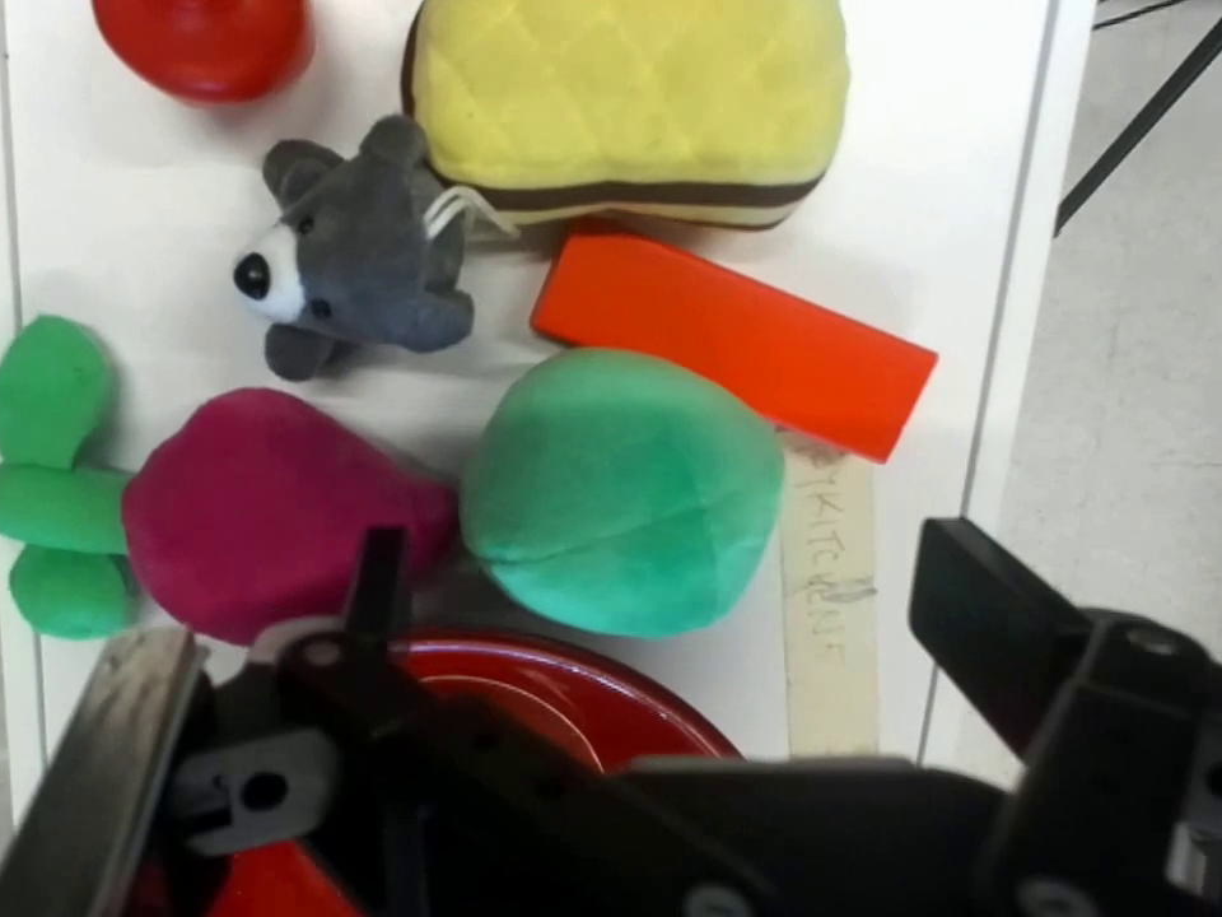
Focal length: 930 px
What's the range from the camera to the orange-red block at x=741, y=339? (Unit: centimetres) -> It's roughly 21.8 cm from the lens.
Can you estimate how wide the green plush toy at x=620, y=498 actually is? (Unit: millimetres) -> Looks like 62 mm.
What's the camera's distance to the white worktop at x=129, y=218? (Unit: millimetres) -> Close to 223 mm.
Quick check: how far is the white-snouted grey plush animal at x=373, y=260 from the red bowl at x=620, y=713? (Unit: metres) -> My estimate is 0.118 m.
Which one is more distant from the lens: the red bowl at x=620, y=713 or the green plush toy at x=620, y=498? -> The red bowl is more distant.
